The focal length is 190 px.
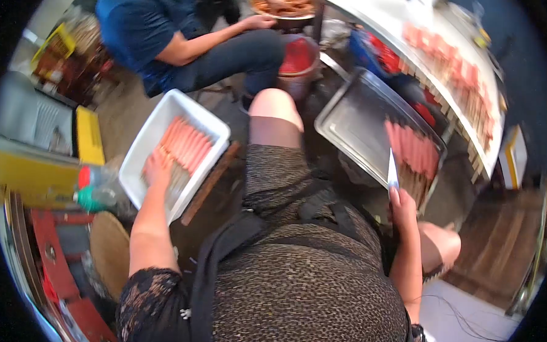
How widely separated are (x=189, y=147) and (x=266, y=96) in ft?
0.995

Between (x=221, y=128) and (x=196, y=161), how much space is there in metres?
0.151

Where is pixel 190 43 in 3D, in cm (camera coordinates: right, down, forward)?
(-24.3, -36.4, 41.4)

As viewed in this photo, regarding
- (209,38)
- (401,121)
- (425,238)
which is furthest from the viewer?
(401,121)

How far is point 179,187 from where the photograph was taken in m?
0.555

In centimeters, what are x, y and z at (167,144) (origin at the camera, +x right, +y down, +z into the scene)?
(-36.2, -8.8, 56.5)

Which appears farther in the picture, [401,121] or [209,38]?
[401,121]

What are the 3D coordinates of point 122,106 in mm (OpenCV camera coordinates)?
(-1445, -592, 1281)

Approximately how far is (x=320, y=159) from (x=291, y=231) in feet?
1.862

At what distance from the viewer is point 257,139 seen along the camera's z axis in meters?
0.431

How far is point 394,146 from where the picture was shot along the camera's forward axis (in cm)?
53.5

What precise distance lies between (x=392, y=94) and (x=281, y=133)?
18.89 inches

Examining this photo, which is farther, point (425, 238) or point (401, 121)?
point (401, 121)

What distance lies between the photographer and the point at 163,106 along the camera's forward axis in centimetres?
49.7

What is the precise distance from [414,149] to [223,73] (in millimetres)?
690

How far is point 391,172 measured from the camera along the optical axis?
40.4cm

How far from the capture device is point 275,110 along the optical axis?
1.373 feet

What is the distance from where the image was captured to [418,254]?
300 mm

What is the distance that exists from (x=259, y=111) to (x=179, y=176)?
347 millimetres

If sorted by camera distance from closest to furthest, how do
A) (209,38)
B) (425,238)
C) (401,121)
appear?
(425,238)
(209,38)
(401,121)

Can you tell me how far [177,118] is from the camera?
1.845ft

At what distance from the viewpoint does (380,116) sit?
0.567m
